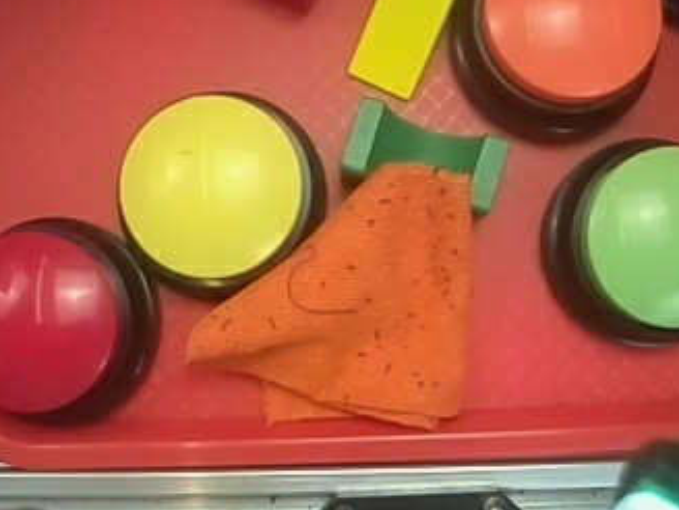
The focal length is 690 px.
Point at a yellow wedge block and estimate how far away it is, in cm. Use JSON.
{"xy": [410, 15], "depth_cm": 27.8}
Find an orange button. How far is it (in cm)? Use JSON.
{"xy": [568, 15], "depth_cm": 25.8}
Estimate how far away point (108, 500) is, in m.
0.282
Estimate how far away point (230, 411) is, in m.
0.288
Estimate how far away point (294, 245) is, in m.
0.267
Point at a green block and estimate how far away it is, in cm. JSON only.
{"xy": [423, 146], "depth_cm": 27.4}
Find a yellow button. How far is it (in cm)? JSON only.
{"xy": [216, 187], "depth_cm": 25.7}
